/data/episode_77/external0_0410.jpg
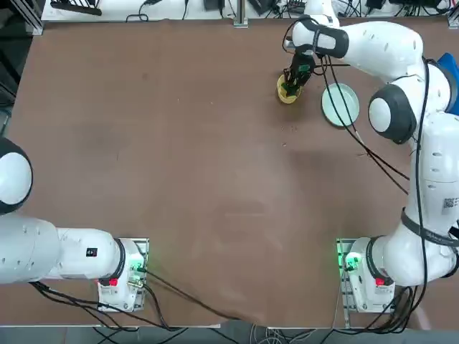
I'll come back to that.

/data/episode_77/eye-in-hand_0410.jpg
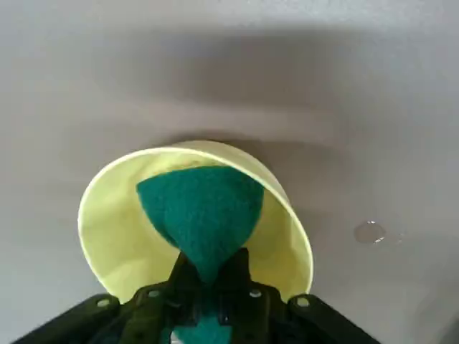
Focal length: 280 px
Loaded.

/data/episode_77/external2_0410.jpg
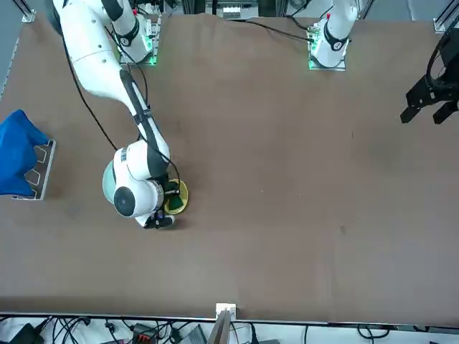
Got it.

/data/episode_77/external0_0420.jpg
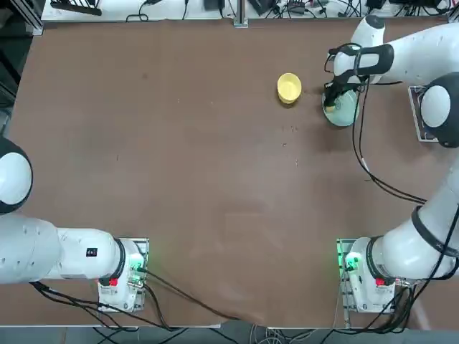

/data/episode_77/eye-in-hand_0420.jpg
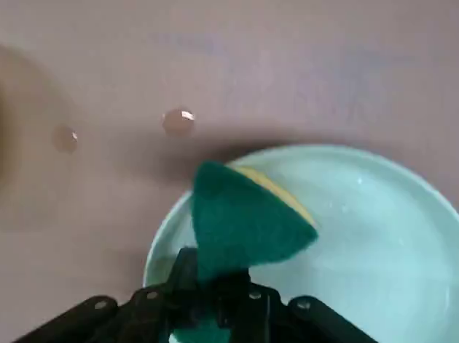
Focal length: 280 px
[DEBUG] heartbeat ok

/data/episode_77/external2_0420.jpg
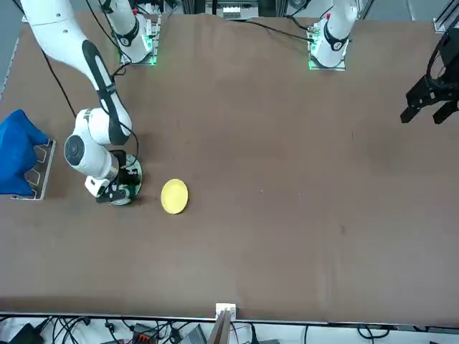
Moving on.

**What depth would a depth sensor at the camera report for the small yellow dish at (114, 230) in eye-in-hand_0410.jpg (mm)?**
Approximately 159 millimetres.

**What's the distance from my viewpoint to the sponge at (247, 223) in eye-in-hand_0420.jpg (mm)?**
Approximately 135 millimetres.

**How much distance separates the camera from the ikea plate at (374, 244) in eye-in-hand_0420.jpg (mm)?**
Approximately 157 millimetres.

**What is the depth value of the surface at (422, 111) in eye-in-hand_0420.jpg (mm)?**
Approximately 145 millimetres.

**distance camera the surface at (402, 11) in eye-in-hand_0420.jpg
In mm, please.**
Approximately 139 millimetres.

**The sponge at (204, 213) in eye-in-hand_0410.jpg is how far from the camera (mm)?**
Approximately 132 millimetres.

